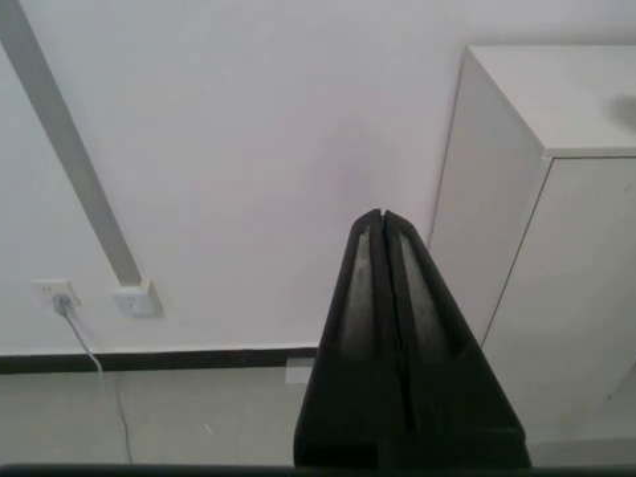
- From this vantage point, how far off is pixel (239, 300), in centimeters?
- It's roughly 103.0cm from the lens.
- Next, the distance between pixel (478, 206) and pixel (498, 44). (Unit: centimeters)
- About 24.7cm, straight-line.
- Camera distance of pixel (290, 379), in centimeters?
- Somewhere near 116.9cm.
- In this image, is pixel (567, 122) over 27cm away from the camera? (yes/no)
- yes
